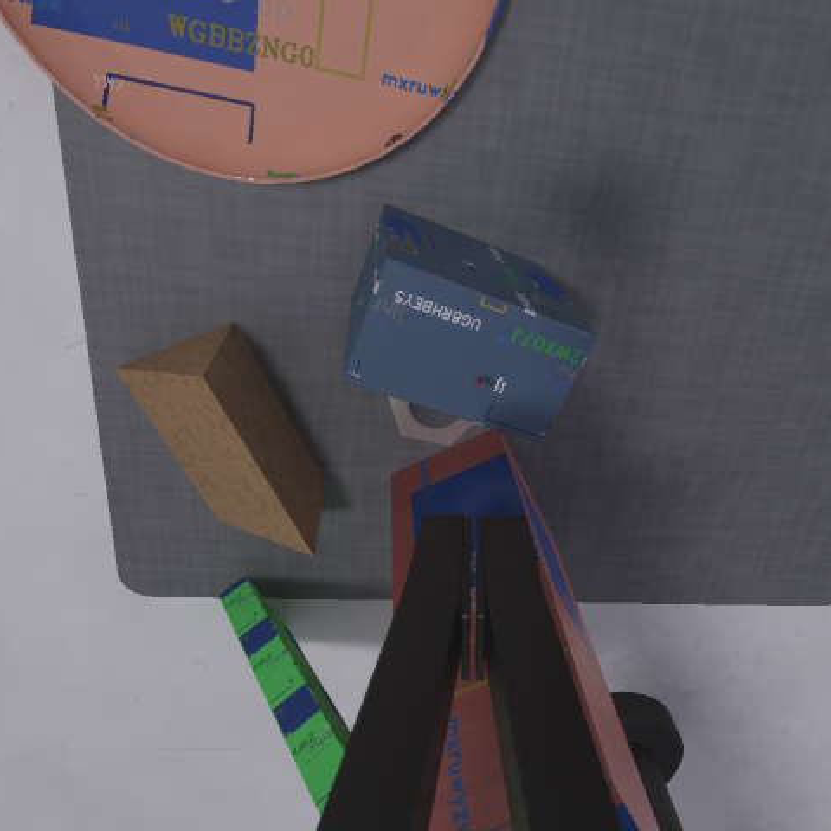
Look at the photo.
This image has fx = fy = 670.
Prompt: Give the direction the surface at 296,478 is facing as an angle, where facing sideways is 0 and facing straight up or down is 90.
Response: 0 degrees

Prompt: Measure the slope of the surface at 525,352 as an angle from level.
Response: 0 degrees

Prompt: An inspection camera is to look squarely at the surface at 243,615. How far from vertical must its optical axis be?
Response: 90 degrees

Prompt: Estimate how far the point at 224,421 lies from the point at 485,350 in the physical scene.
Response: 4.1 inches

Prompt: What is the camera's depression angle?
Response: 63 degrees

